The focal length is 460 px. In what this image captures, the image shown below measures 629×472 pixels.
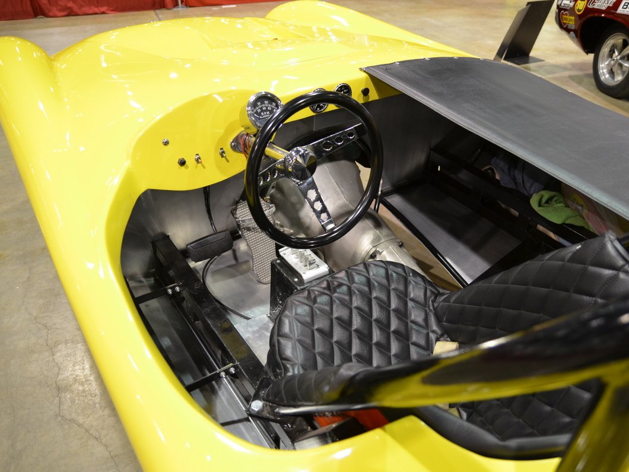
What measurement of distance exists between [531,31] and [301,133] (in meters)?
4.38

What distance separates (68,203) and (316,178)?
3.35 feet

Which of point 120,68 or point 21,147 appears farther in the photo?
point 120,68

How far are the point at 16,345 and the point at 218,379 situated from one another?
3.85ft

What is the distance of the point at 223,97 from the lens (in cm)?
176

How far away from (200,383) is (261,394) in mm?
290

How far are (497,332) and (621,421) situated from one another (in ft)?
2.38

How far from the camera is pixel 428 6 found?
7.50 meters

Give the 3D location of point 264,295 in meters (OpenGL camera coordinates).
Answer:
(-0.24, -0.28, -2.20)

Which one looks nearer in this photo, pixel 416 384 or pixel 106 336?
pixel 416 384

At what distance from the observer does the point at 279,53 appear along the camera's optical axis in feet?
6.83

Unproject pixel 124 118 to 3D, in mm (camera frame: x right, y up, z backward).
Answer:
(-667, 412, -1624)

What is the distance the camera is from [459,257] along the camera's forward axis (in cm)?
219

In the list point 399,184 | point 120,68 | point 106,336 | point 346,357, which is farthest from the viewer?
point 399,184

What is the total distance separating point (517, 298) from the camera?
114 centimetres

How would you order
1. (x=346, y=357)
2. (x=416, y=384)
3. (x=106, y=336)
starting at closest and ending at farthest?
(x=416, y=384) → (x=106, y=336) → (x=346, y=357)

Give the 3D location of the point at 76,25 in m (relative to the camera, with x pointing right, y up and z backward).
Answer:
(-3.02, 2.68, -5.90)

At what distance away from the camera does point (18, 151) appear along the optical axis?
1608 mm

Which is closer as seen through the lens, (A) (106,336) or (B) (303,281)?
(A) (106,336)

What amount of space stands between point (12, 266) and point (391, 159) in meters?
2.10

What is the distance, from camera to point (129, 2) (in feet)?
21.5

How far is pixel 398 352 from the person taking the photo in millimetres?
1359

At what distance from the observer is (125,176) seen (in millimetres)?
1483
